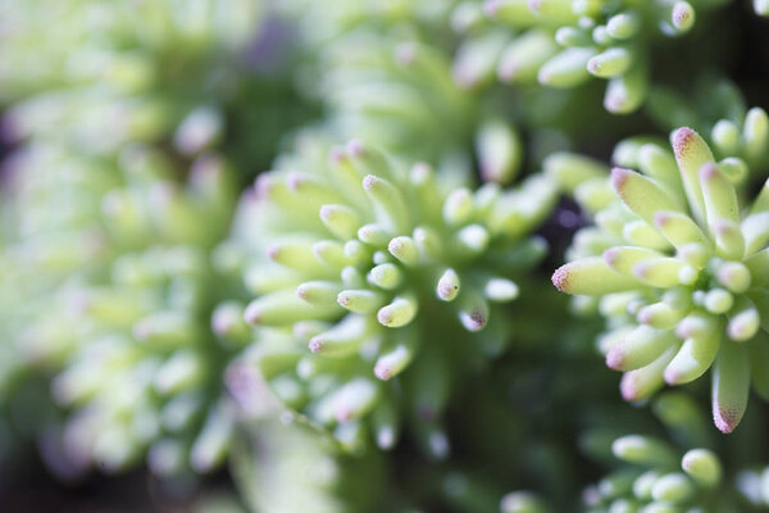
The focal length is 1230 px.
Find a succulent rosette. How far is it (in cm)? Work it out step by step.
Position in the image: (381, 285)
Edge pixels: (263, 372), (542, 177)
Size in pixels = √((542 - 263)² + (372 - 177)²) = 340 px
Actual size ≈ 3.6 cm
Depth = focal length × actual size / size in pixels = 1230 × 3.6 / 340 = 13.0 cm
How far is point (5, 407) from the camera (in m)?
0.17
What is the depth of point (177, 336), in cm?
14.4
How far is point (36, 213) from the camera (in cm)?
16.4
